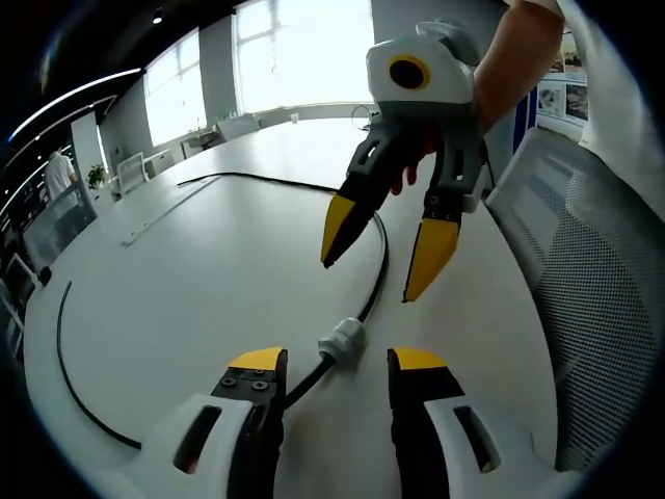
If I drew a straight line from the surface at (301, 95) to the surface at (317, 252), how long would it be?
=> It comes to 104.3 in.
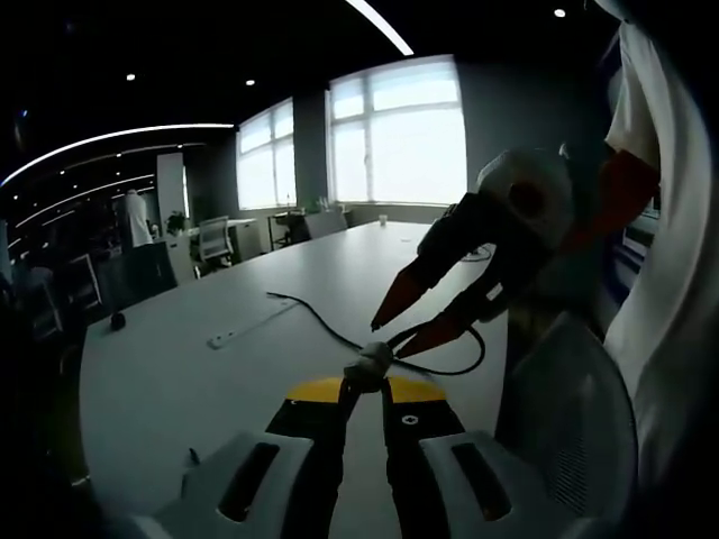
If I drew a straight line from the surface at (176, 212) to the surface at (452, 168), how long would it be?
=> It comes to 154.7 in.
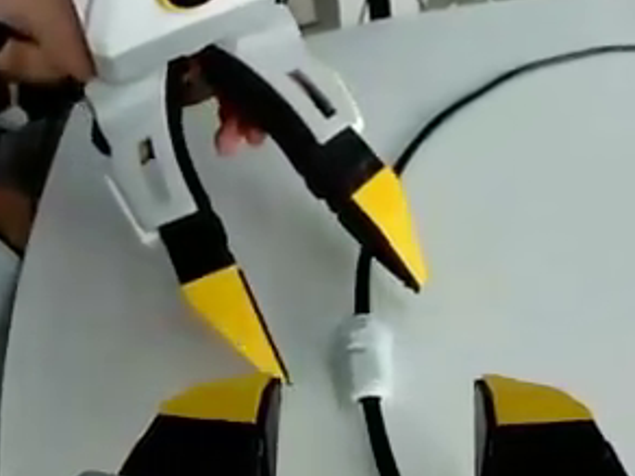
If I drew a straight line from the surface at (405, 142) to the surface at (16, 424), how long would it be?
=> It comes to 11.1 in.
